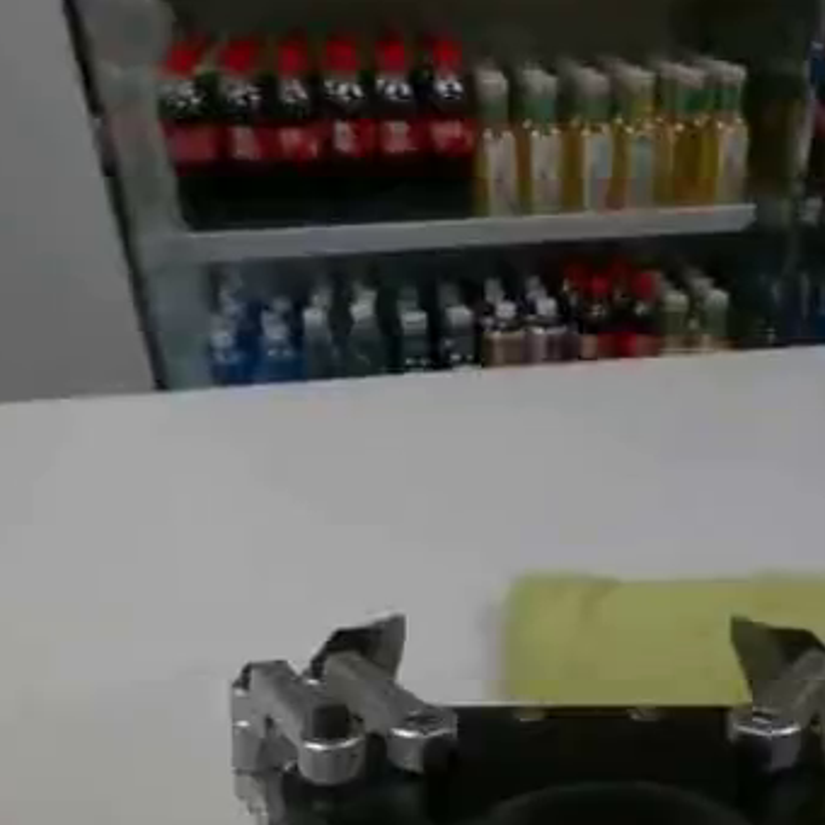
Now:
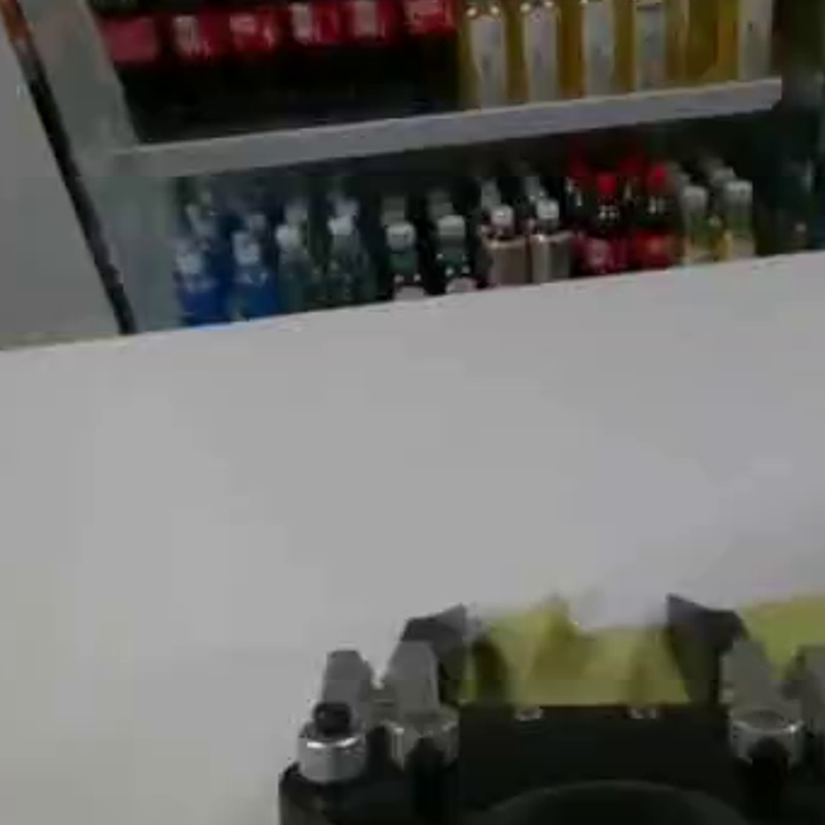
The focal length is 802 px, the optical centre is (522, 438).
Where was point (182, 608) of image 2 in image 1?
[305, 564]
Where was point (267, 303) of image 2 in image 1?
[289, 373]
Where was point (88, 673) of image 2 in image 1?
[244, 600]
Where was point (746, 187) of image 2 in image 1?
[723, 294]
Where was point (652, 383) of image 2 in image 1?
[637, 433]
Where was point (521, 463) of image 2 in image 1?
[542, 481]
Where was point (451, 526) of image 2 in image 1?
[494, 519]
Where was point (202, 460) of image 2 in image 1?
[305, 472]
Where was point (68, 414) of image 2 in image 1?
[196, 437]
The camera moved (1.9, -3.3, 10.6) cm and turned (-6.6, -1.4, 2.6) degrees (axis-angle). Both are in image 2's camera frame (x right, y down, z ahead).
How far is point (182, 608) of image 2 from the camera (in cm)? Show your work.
Match in image 1: (305, 564)
Lens distortion: small
Corrected for the turn = (305, 564) rotated by (6.6, 1.4, -2.6) degrees = (332, 479)
Parallax in x = 332 - 182 = 150 px
Pixels from centre = 332 - 522 = -190 px
Depth = (focal length * move right - pixels from centre * move ahead) / parallax = (802 * 1.9 - (-190) * 10.6) / 150 = (1523.8 - (-2014)) / 150 = 3537.8 / 150 = 23.6 cm
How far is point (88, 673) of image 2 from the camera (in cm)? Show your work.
Match in image 1: (244, 600)
Lens distortion: small
Corrected for the turn = (244, 600) rotated by (6.6, 1.4, -2.6) degrees = (276, 516)
Parallax in x = 276 - 88 = 188 px
Pixels from centre = 276 - 522 = -246 px
Depth = (focal length * move right - pixels from centre * move ahead) / parallax = (802 * 1.9 - (-246) * 10.6) / 188 = (1523.8 - (-2607.6)) / 188 = 4131.4 / 188 = 22.0 cm
